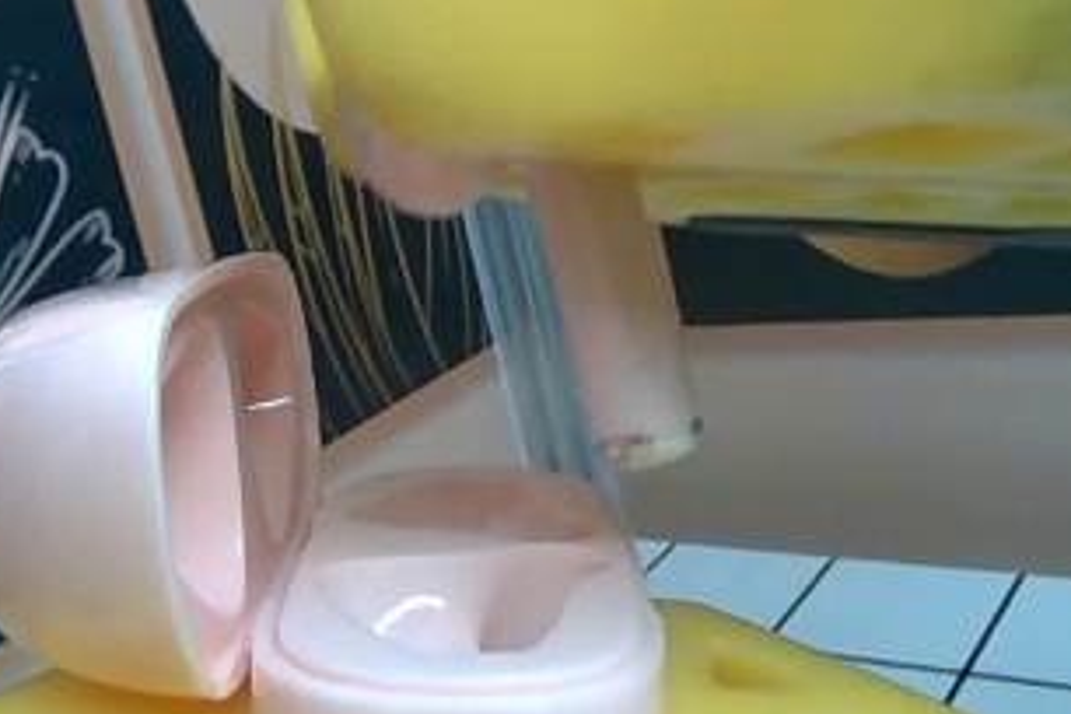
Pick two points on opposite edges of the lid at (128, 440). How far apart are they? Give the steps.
Physical size ≈ 2.1 cm
Opposite edges: (106, 283), (165, 696)
Size in pixels = √((165 - 106)² + (696 - 283)²) = 417 px
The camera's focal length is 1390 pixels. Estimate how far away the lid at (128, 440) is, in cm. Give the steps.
Depth = focal length × physical size / size in pixels = 1390 × 2.1 / 417 = 7.0 cm
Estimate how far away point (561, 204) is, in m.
0.075
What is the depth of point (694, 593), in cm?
75.1
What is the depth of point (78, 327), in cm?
7.2
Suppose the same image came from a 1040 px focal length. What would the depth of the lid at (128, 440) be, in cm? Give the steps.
Depth = focal length × physical size / size in pixels = 1040 × 2.1 / 417 = 5.2 cm
